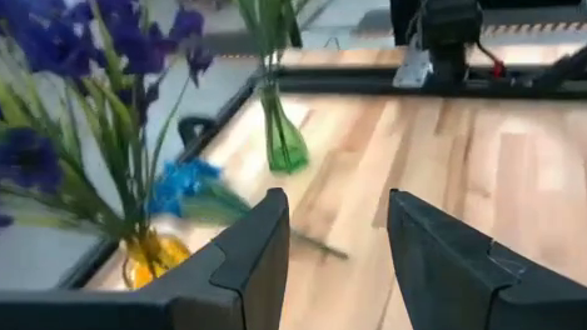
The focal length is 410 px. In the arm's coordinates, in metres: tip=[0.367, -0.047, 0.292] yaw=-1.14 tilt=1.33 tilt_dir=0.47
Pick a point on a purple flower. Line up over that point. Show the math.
Purple flower: at (25, 161)
Going straight down, the gripper lands: below the picture
Offset right in the picture ~ -0.166 m
Offset up in the picture ~ 0.093 m
Picture right, in the arm's axes = (cos(yaw), sin(yaw)) = (cos(-1.14), sin(-1.14)) = (0.418, -0.909)
Picture up, in the arm's axes = (-sin(yaw), cos(yaw)) = (0.909, 0.418)
Move = offset right * picture right + offset up * picture up = -0.166 * (0.418, -0.909) + 0.093 * (0.909, 0.418) = (0.015, 0.190) m
Target = tip + move = (0.367, -0.047) + (0.015, 0.190) = (0.382, 0.143) m
Distance to move = sqrt(0.015**2 + 0.190**2) = 0.191 m
Lined up to begin with (within 0.02 m)? 0.191 >= 0.02, so no
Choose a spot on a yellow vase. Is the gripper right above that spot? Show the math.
Yellow vase: at (167, 250)
Going straight down, the gripper lands: below the picture
Offset right in the picture ~ -0.175 m
Offset up in the picture ~ 0.179 m
Picture right, in the arm's axes = (cos(yaw), sin(yaw)) = (cos(-1.14), sin(-1.14)) = (0.418, -0.909)
Picture up, in the arm's axes = (-sin(yaw), cos(yaw)) = (0.909, 0.418)
Move = offset right * picture right + offset up * picture up = -0.175 * (0.418, -0.909) + 0.179 * (0.909, 0.418) = (0.090, 0.234) m
Target = tip + move = (0.367, -0.047) + (0.090, 0.234) = (0.457, 0.187) m
Distance to move = sqrt(0.090**2 + 0.234**2) = 0.251 m
Lined up (within 0.02 m)? 0.251 >= 0.02, so no
